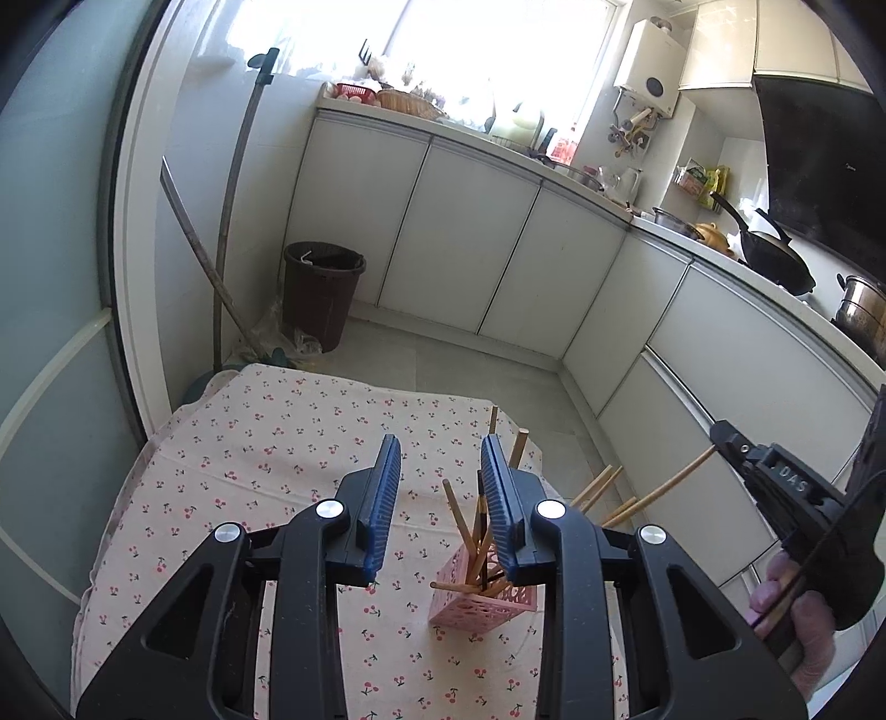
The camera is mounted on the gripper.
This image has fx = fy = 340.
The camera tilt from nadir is 59 deg.
